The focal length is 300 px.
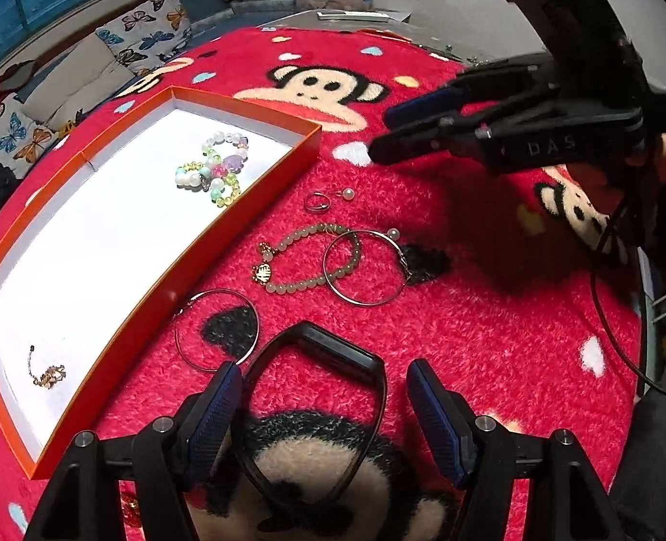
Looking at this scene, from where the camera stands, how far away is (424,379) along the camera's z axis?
10.2 cm

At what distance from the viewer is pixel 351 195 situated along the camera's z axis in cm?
20.2

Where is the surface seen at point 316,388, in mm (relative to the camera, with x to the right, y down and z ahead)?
(-8, 56, 134)

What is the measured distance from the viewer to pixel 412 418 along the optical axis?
0.421 ft

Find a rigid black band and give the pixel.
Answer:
[323, 375]

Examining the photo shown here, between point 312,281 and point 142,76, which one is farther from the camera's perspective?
point 142,76

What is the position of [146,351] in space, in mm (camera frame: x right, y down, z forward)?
(-104, 44, 138)

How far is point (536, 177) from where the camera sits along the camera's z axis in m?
0.225

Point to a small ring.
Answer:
(317, 201)

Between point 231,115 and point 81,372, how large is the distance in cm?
23.5

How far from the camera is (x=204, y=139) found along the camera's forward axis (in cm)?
22.7

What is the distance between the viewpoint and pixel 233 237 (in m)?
0.172

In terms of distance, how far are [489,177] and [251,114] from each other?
20.5 centimetres

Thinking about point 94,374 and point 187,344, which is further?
point 187,344

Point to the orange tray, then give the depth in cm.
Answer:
(139, 259), 16.5 cm

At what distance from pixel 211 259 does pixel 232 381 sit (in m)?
0.083

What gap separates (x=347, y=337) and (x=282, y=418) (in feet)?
0.173

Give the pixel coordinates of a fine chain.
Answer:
(48, 375)

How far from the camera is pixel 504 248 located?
0.595 feet

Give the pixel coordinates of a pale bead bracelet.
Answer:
(308, 259)

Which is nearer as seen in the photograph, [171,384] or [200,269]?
[171,384]

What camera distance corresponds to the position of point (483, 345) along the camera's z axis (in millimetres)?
148
